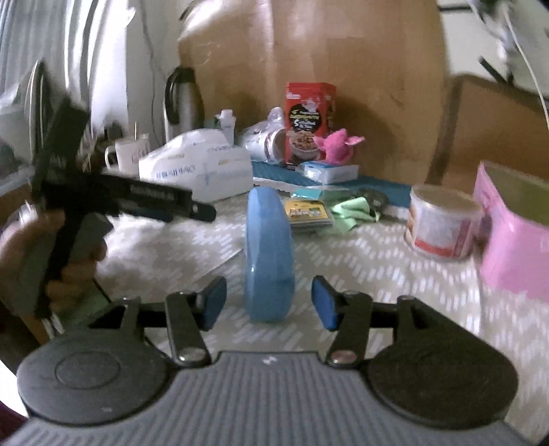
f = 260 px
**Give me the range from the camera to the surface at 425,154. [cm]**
approx. 46.3 cm

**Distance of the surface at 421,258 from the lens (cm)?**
approx. 21.7 cm

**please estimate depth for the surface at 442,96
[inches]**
approx. 15.4 in

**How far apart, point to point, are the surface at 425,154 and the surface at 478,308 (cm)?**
approx. 42.0 cm

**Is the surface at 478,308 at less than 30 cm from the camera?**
yes

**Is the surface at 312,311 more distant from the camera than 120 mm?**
yes

